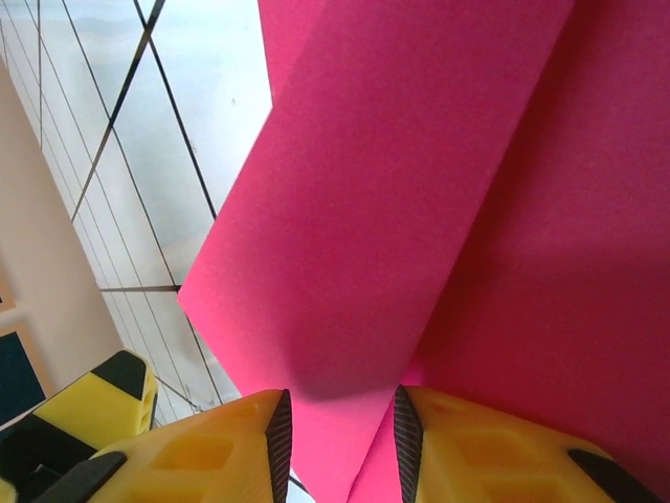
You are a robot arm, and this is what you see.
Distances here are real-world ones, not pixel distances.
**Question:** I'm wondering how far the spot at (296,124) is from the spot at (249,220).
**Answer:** 3.0cm

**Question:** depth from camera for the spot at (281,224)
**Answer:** 9.9cm

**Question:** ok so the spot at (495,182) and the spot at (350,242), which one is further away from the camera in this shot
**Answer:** the spot at (350,242)

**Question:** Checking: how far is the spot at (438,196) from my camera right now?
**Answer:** 7.2cm

